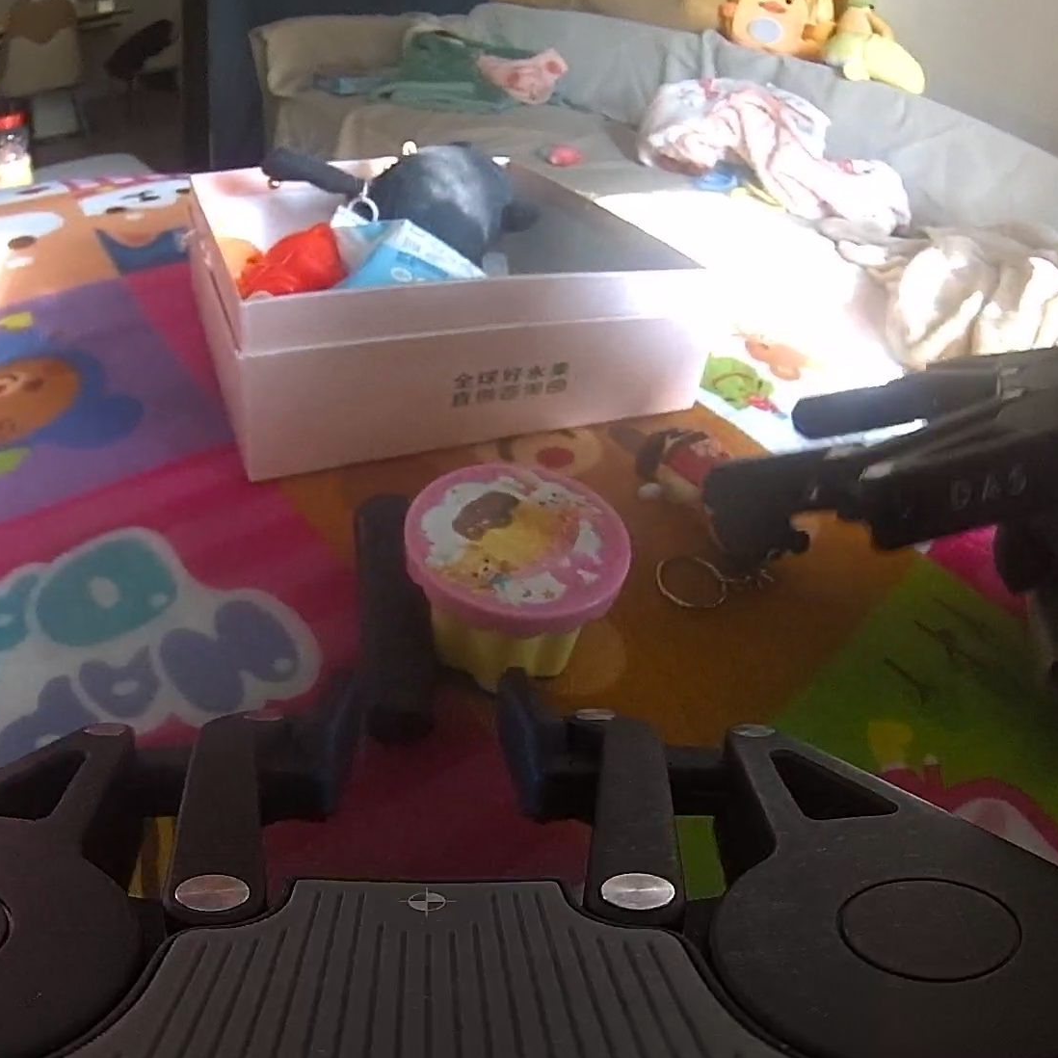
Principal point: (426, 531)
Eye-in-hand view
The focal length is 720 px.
Give me the signed offset of the cup from the camera along each of the axes x right, y up, z backward, in m.
(0.020, -0.017, -0.156)
